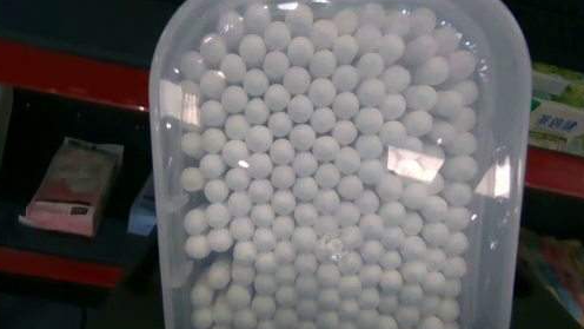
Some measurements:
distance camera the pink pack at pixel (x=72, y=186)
Estimated at 70.6 cm.
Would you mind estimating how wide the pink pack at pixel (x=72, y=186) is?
The pink pack at pixel (x=72, y=186): about 12.4 cm.
